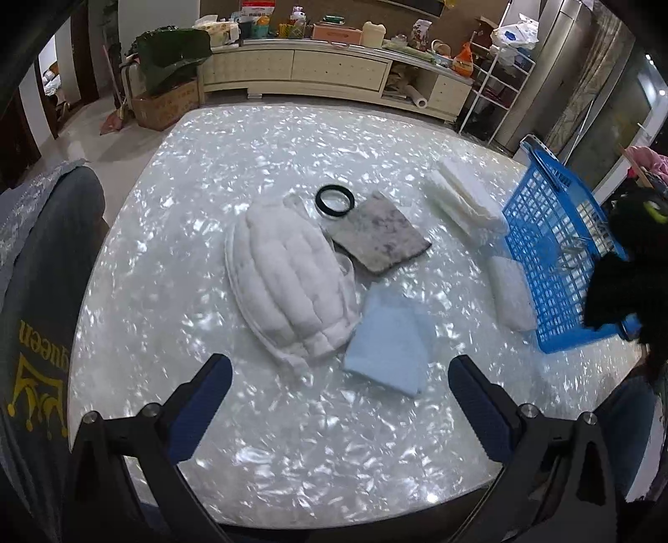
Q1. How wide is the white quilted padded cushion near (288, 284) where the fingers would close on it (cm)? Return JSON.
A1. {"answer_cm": 10.4}

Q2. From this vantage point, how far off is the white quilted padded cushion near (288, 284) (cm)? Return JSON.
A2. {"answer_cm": 20.0}

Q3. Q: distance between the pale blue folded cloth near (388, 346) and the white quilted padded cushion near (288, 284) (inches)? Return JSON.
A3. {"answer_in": 3.8}

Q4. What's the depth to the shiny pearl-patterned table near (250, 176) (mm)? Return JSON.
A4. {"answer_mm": 281}

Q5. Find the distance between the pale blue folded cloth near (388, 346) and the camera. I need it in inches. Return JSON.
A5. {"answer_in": 8.2}

